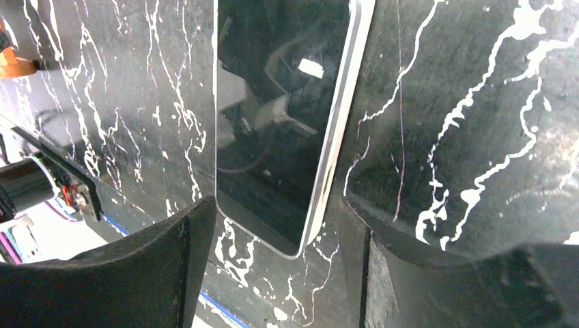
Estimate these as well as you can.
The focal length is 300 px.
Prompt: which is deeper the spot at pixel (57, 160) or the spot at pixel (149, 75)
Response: the spot at pixel (57, 160)

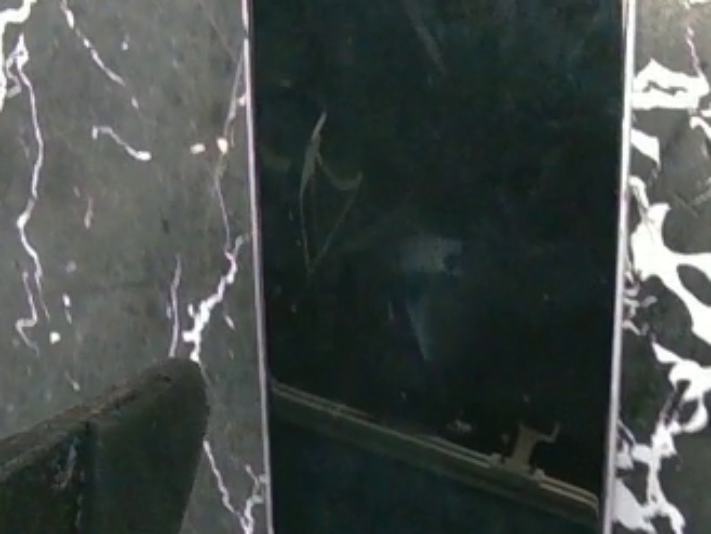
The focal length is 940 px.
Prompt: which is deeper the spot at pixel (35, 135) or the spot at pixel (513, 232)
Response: the spot at pixel (35, 135)

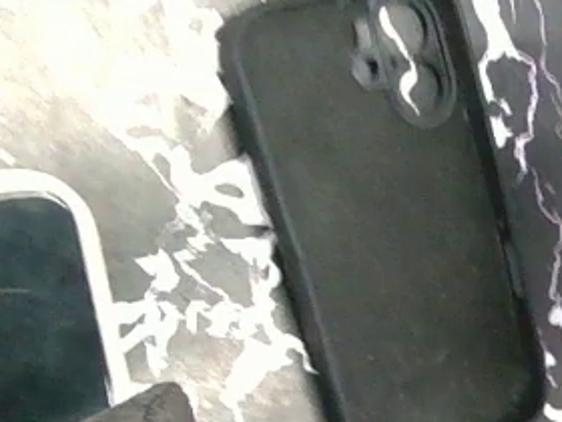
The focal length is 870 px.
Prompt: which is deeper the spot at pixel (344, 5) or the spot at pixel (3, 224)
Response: the spot at pixel (344, 5)

